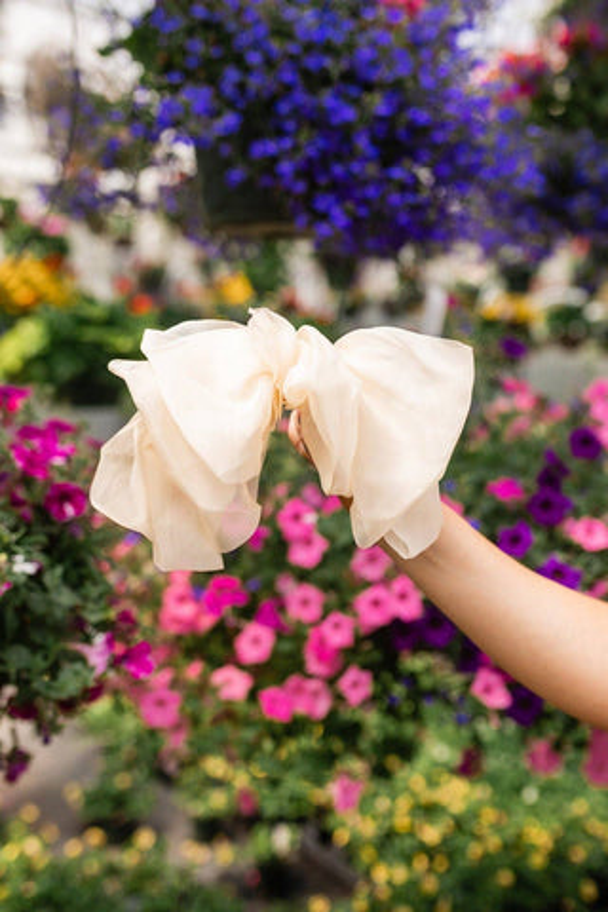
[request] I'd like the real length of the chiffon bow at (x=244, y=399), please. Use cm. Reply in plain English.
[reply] The length of the chiffon bow at (x=244, y=399) is about 28.3 centimetres.
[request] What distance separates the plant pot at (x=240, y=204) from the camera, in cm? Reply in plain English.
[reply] The distance between the lens and the plant pot at (x=240, y=204) is 178.4 centimetres.
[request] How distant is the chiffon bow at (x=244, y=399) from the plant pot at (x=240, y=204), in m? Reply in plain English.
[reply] The estimated distance from the chiffon bow at (x=244, y=399) to the plant pot at (x=240, y=204) is 0.845 metres.
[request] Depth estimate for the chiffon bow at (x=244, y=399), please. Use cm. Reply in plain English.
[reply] From the viewpoint of this photo, the chiffon bow at (x=244, y=399) is 99.4 centimetres away.
